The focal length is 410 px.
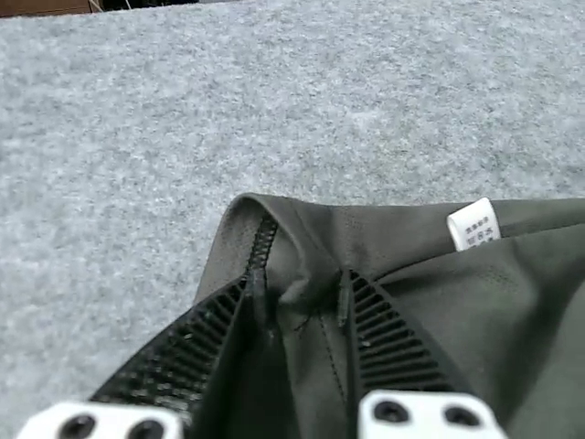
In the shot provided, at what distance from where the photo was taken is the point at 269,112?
0.206 metres

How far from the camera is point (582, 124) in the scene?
216 millimetres
